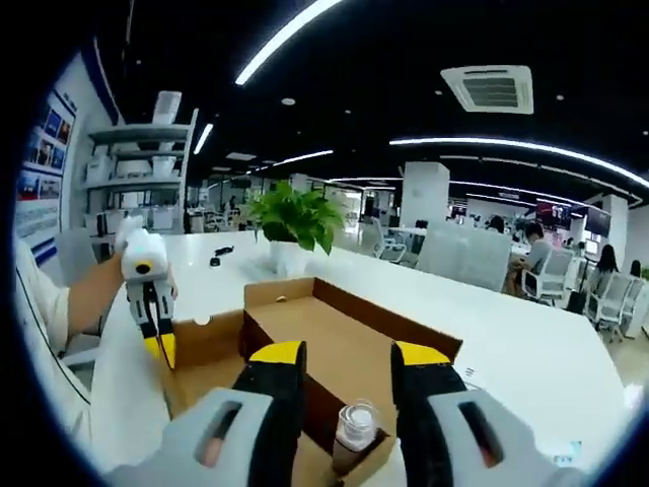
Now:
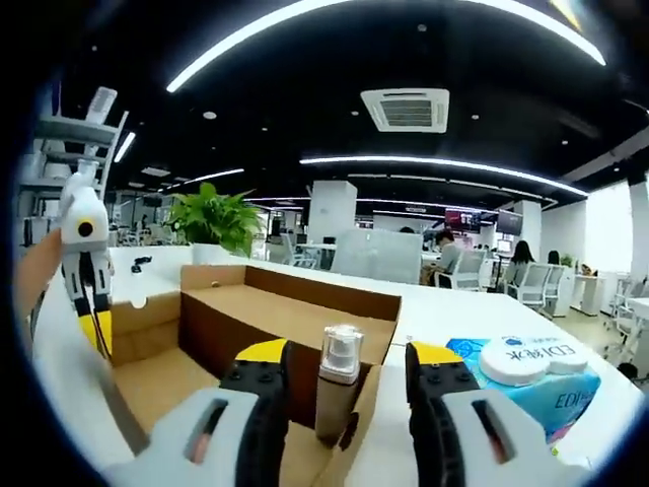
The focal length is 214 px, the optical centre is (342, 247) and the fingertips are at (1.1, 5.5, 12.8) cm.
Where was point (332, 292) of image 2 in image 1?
[390, 319]
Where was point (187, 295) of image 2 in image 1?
[248, 314]
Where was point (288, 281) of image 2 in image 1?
[351, 301]
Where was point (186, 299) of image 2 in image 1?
[248, 317]
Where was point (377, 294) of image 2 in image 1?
[434, 331]
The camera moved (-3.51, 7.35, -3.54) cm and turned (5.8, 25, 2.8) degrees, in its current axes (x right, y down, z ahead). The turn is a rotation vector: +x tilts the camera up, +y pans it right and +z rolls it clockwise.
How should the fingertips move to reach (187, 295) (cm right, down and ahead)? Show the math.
Match in image 1: (248, 314)
Lens distortion: too large to triangulate
Depth by eye ≈ 23.9 cm
Right of the camera ≈ -22.0 cm
Down from the camera ≈ 6.8 cm
From the fingertips = (right, down, depth) - fingertips = (-22.0, 6.8, 23.9) - (1.1, 5.5, 12.8) = (-23.1, 1.3, 11.1) cm
Between the fingers? no
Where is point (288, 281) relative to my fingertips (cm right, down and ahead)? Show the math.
Match in image 1: (351, 301)
Lens distortion: small
With the camera's turn undone = (351, 301) rotated by (-5.8, -25, -2.8) degrees = (255, 332)
Parallax in y = 332 - 281 = 51 px
Pixels from centre = 332 - 247 = 85 px
Depth = (focal length × move down - pixels from centre × move ahead) / parallax = (214 × 7.35 - 85 × (-3.54)) / 51 = (1572.9 - (-300.9)) / 51 = 1873.8 / 51 = 36.7 cm
Right of the camera ≈ -9.5 cm
Down from the camera ≈ 6.0 cm
From the fingertips = (right, down, depth) - fingertips = (-9.5, 6.0, 36.7) - (1.1, 5.5, 12.8) = (-10.6, 0.5, 23.9) cm
Between the fingers? no
